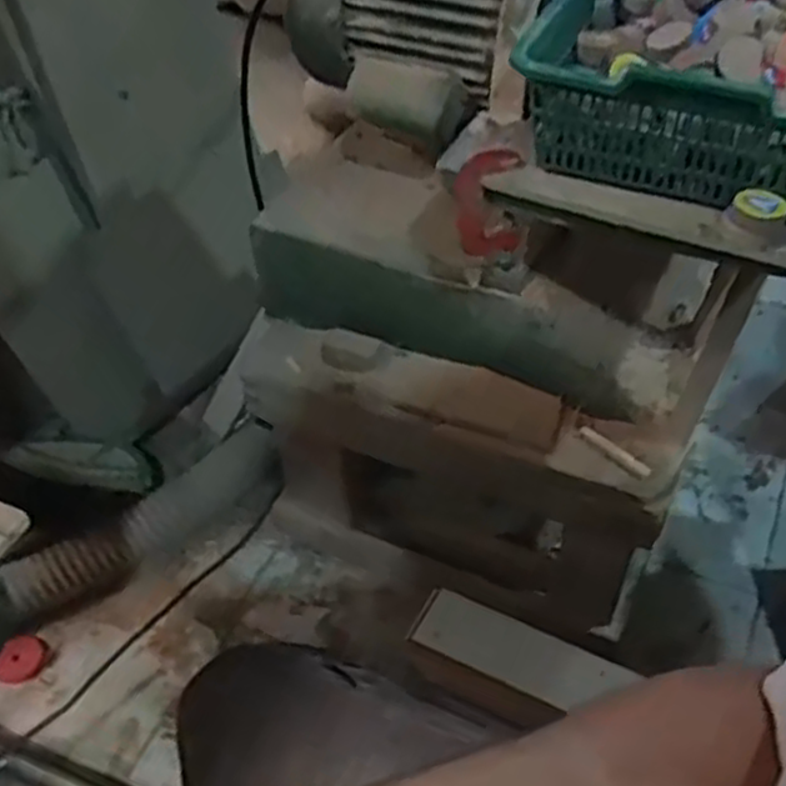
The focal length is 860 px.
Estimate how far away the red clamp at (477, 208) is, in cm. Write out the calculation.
Opposite edges: (487, 149), (487, 260)
Physical size ≈ 7.8 cm
Size in pixels = 260 − 149 = 111 px
Depth = focal length × physical size ÷ size in pixels = 860 × 7.8 ÷ 111 = 60.4 cm
